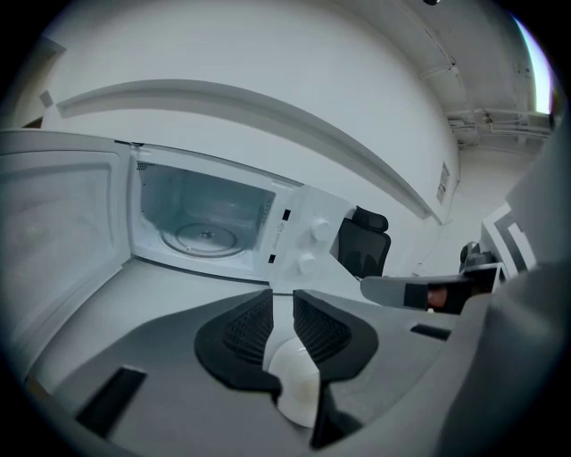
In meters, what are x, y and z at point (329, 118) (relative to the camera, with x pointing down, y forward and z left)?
(-0.687, 0.696, -0.281)

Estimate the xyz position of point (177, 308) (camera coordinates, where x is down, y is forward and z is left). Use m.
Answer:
(0.145, 0.178, 0.190)

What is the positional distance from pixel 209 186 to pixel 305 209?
1.292 feet

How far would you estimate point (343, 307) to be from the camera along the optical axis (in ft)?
0.242

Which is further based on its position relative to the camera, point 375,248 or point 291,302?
point 375,248

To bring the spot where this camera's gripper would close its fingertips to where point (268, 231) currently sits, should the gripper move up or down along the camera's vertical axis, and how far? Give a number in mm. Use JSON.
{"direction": "up", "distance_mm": 43}

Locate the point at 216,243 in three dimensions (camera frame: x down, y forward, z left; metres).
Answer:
(0.046, 0.344, 0.188)

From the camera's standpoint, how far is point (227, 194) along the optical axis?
47.1 cm

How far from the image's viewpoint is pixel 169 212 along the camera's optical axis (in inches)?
14.15

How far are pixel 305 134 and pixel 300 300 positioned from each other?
3.387 feet

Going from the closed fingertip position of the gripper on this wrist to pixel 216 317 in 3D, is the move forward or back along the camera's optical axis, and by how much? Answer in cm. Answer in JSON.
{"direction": "back", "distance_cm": 4.8}

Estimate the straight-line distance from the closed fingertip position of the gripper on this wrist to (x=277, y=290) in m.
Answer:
0.201

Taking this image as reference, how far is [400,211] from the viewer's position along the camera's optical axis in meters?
1.294

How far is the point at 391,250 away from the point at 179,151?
205.8 cm

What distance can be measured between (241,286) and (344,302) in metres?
0.271

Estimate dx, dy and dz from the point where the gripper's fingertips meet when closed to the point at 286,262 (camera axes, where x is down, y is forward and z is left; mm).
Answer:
(19, 155, 5)

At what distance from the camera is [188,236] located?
0.322 meters

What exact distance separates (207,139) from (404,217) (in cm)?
212.6

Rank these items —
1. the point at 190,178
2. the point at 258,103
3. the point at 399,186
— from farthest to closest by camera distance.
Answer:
the point at 399,186, the point at 258,103, the point at 190,178

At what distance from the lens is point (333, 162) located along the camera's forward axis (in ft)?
3.104

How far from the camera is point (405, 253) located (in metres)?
1.612

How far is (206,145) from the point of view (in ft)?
2.356

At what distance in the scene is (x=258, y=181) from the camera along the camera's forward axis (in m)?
0.230

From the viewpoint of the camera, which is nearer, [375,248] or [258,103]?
[258,103]

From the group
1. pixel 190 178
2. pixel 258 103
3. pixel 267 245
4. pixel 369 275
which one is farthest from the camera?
pixel 369 275

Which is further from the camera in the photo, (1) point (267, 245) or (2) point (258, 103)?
(2) point (258, 103)

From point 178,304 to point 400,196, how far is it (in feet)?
6.145
